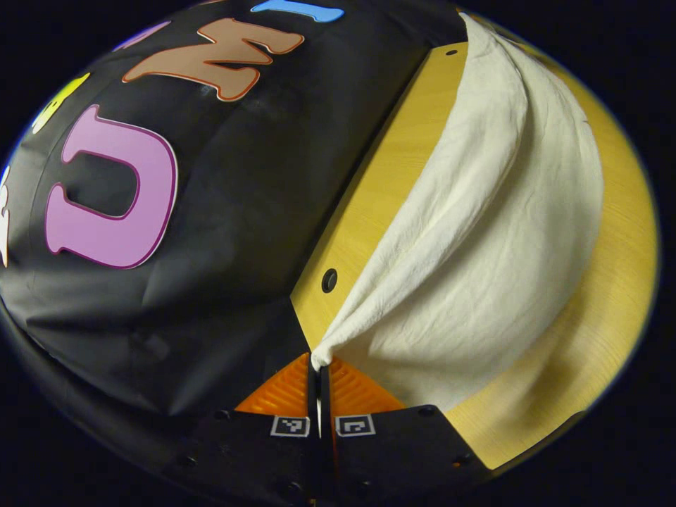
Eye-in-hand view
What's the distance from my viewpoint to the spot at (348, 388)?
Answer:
9.1 cm.
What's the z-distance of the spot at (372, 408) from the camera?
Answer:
7.5 cm.
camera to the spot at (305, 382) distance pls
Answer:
9.6 cm.
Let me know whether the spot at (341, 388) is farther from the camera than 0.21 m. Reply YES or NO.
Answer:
NO.
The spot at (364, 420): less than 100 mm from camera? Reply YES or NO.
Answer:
YES.
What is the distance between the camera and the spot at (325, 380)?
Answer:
9.6 cm.
